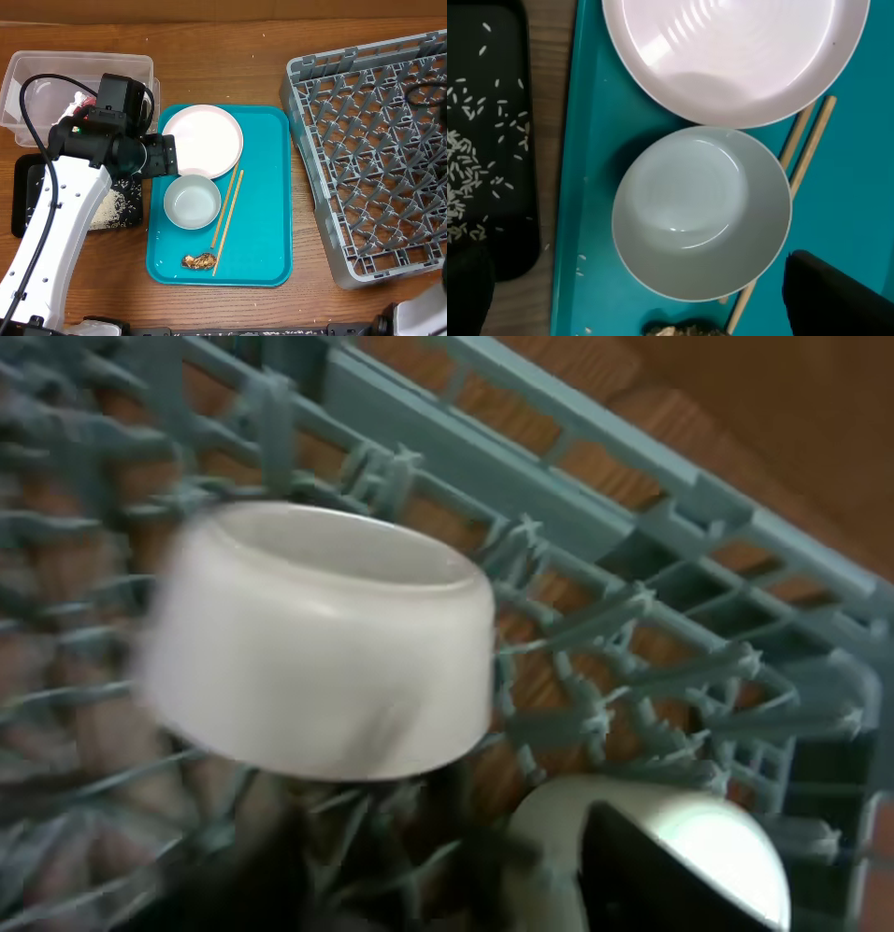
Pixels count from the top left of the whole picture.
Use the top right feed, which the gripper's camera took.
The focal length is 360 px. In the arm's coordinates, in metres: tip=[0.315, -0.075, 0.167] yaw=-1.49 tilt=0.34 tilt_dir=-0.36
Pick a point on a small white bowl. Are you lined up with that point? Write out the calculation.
Small white bowl: pixel (701, 213)
Spot straight below the gripper: (604, 147)
Error right in the picture ≈ 0.073 m
Error up in the picture ≈ -0.051 m
Picture right, in the arm's axes = (cos(yaw), sin(yaw)) = (cos(-1.49), sin(-1.49)) = (0.081, -0.997)
Picture up, in the arm's axes = (-sin(yaw), cos(yaw)) = (0.997, 0.081)
Move = error right * picture right + error up * picture up = 0.073 * (0.081, -0.997) + (-0.051) * (0.997, 0.081) = (-0.045, -0.077) m
Goal = tip + move = (0.315, -0.075) + (-0.045, -0.077) = (0.270, -0.152) m
Length of the move = sqrt((-0.045)^2 + (-0.077)^2) = 0.089 m
Lined up (within 0.02 m)? 0.089 >= 0.02, so no
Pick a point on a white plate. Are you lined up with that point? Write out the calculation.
White plate: pixel (735, 18)
Spot straight below the gripper: (604, 147)
Error right in the picture ≈ 0.093 m
Error up in the picture ≈ 0.093 m
Picture right, in the arm's axes = (cos(yaw), sin(yaw)) = (cos(-1.49), sin(-1.49)) = (0.081, -0.997)
Picture up, in the arm's axes = (-sin(yaw), cos(yaw)) = (0.997, 0.081)
Move = error right * picture right + error up * picture up = 0.093 * (0.081, -0.997) + 0.093 * (0.997, 0.081) = (0.100, -0.085) m
Goal = tip + move = (0.315, -0.075) + (0.100, -0.085) = (0.415, -0.160) m
Length of the move = sqrt(0.100^2 + (-0.085)^2) = 0.131 m
Lined up (within 0.02 m)? 0.131 >= 0.02, so no
